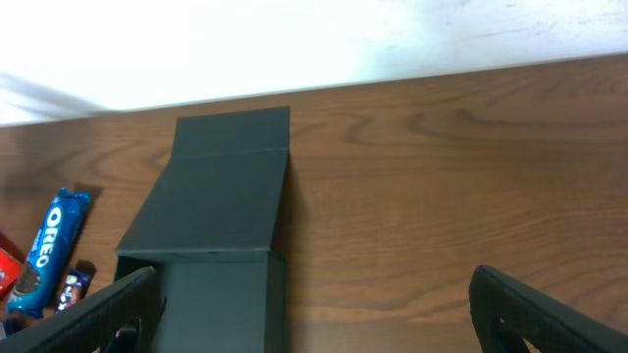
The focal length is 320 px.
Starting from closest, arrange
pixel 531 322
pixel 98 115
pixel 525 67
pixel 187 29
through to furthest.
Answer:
pixel 531 322
pixel 187 29
pixel 525 67
pixel 98 115

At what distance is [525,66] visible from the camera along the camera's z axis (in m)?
0.478

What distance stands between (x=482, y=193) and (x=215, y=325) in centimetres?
39.2

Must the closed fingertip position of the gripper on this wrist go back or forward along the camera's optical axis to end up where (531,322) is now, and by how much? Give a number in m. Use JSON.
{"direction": "back", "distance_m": 0.028}

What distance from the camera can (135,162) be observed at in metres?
0.536

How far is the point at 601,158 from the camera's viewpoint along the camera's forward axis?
0.410 meters

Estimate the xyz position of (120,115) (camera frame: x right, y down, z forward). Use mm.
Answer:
(-350, -109, 580)

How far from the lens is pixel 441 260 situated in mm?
399

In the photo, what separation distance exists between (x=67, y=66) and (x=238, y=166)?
0.328 m

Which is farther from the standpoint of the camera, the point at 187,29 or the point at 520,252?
the point at 187,29

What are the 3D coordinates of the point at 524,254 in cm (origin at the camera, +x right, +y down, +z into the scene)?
(26.1, 9.7, 38.5)

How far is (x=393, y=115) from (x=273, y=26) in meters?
0.217

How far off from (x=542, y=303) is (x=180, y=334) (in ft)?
1.492

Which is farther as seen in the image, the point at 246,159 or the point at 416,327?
the point at 246,159

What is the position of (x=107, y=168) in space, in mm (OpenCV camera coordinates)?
(-348, -11, 541)

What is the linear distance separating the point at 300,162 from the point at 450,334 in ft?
0.969

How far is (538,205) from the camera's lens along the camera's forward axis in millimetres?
403

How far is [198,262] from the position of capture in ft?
1.473

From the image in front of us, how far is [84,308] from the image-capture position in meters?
0.069

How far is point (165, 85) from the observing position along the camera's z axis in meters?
0.547

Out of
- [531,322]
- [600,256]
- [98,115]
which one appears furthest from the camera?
[98,115]

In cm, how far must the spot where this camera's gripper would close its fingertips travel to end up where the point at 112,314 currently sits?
5.1

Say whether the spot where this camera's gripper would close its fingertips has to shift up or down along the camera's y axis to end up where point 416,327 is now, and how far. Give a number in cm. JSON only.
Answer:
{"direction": "down", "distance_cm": 14.7}

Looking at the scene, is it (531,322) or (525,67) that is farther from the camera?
(525,67)

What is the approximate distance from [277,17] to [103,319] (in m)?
0.429

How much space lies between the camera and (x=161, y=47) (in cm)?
47.3

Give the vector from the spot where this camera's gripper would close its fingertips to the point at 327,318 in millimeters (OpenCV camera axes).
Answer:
(20, 145, 303)
